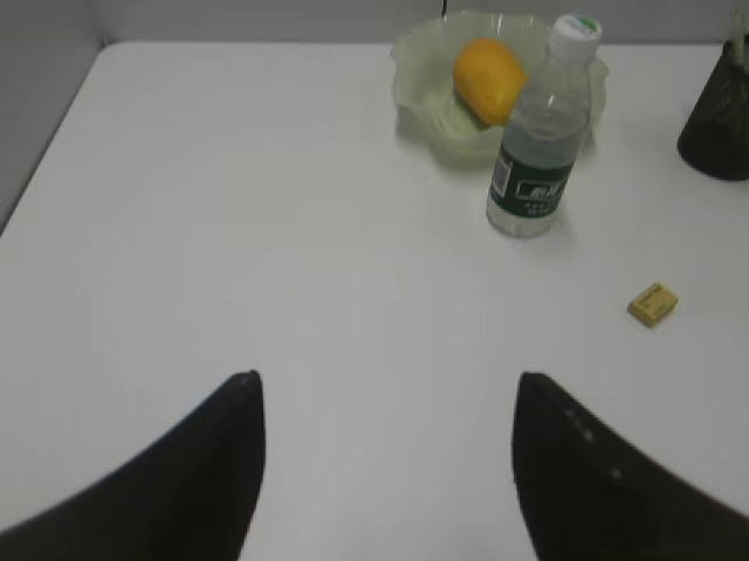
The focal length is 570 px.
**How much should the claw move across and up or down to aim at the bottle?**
right 11.9 centimeters / up 2.4 centimeters

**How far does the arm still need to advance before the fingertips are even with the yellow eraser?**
29.4 centimeters

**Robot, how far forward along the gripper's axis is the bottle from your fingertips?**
31.9 centimeters

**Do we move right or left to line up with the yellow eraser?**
right

